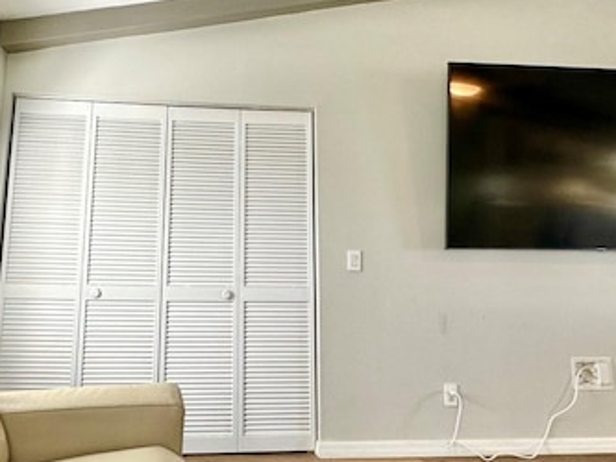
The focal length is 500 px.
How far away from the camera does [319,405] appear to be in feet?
9.57

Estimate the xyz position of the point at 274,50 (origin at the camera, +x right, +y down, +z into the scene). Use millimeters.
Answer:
(-213, -1088, 2939)

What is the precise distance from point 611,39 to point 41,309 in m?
3.79

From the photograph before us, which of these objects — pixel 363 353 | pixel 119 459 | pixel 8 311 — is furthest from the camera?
pixel 363 353

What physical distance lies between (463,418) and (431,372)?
11.8 inches

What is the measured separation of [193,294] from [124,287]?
1.25 feet

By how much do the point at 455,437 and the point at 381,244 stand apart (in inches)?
44.1

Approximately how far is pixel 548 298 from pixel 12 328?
3.03 meters

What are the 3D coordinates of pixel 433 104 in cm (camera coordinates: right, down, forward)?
(72, -77, 312)

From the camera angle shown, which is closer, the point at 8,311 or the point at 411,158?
the point at 8,311

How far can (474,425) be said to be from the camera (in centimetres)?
311

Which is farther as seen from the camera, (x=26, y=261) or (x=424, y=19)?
(x=424, y=19)

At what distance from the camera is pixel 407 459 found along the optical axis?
2982 millimetres

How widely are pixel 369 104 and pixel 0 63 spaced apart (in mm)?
2136

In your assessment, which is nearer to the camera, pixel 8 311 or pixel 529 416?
pixel 8 311

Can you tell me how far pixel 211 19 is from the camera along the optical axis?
8.93ft

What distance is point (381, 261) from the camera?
3028 mm

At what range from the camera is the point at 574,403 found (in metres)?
3.25

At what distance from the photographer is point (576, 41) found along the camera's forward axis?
3.36 m

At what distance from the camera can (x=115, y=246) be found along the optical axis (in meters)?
2.68

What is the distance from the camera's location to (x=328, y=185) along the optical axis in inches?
117

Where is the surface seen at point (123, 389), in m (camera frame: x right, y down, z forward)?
(-0.66, 0.55, 1.72)

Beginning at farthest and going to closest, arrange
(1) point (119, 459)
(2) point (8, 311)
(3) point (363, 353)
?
(3) point (363, 353) → (2) point (8, 311) → (1) point (119, 459)
